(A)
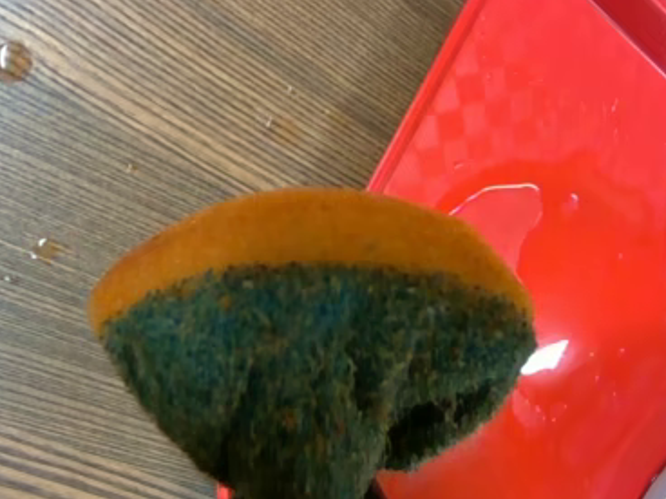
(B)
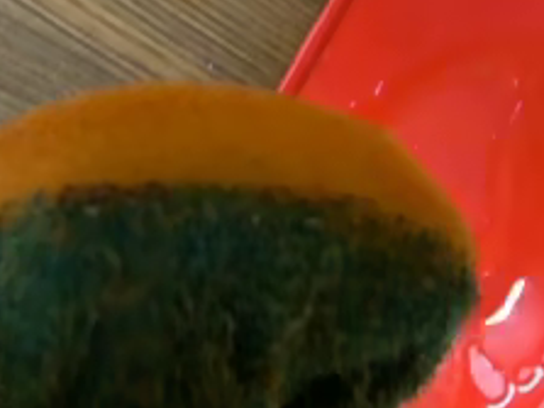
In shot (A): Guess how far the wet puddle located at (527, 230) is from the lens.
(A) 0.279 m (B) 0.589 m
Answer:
(A)
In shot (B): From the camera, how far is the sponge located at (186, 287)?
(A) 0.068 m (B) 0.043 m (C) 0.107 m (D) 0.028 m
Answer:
(A)
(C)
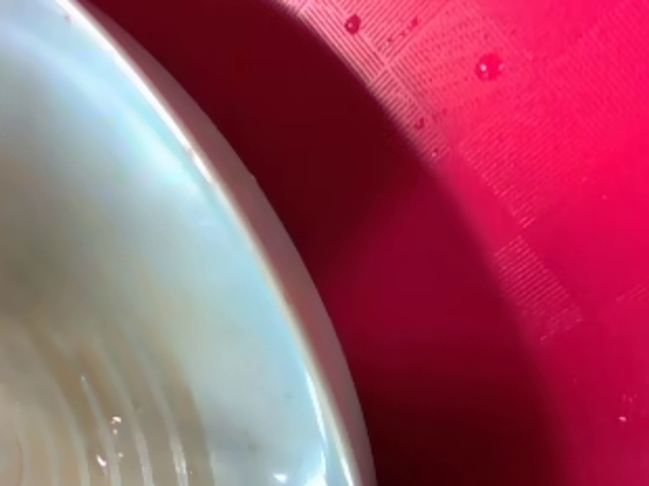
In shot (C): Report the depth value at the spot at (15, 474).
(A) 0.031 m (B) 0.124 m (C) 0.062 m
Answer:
(B)
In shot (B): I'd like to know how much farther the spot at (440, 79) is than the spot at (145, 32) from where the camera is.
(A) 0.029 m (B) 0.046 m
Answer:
(B)
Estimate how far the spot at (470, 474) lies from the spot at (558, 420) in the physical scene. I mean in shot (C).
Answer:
0.015 m
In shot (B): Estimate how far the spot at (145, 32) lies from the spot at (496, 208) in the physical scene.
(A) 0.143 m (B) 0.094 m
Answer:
(A)
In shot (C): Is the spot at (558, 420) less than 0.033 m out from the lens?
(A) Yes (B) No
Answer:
(B)
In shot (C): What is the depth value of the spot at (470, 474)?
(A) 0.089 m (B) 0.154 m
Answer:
(A)
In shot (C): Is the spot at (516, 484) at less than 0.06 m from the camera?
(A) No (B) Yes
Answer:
(A)
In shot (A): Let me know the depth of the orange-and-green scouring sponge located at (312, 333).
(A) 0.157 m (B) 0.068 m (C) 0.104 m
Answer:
(B)
